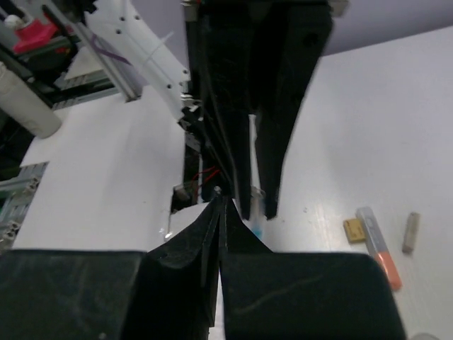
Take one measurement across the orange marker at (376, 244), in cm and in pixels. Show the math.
Physical size: about 11.8 cm
Edges: (361, 208), (395, 290)
Size in pixels = sqrt((395 - 361)^2 + (290 - 208)^2) = 89 px
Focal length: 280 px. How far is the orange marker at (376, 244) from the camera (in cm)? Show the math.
Distance from the camera = focal length * physical size / size in pixels = 280 * 11.8 / 89 = 37.1 cm
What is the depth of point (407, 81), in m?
0.553
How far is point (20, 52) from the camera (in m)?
1.190
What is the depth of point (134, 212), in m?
0.548
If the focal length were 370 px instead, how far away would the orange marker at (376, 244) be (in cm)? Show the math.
Distance from the camera = focal length * physical size / size in pixels = 370 * 11.8 / 89 = 49.1 cm
